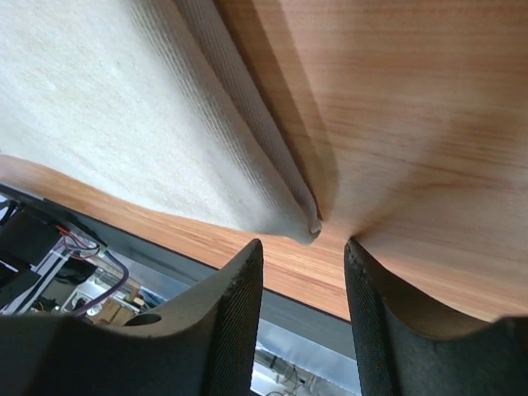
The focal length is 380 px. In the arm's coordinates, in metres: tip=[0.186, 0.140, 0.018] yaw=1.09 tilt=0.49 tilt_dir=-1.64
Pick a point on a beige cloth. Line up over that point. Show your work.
Beige cloth: at (128, 92)
Going straight down, the gripper lands at: (313, 228)
Gap right in the image ~ -0.044 m
Gap up in the image ~ 0.072 m
Image right, in the arm's axes = (cos(yaw), sin(yaw)) = (cos(1.09), sin(1.09)) = (0.462, 0.887)
Image up, in the arm's axes = (-sin(yaw), cos(yaw)) = (-0.887, 0.462)
Move = gap right * image right + gap up * image up = -0.044 * (0.462, 0.887) + 0.072 * (-0.887, 0.462) = (-0.084, -0.006) m
New position = tip + move = (0.186, 0.140) + (-0.084, -0.006) = (0.102, 0.134) m
Distance to move = sqrt((-0.084)**2 + (-0.006)**2) = 0.084 m
Lined up to begin with (within 0.02 m)? 0.084 >= 0.02, so no
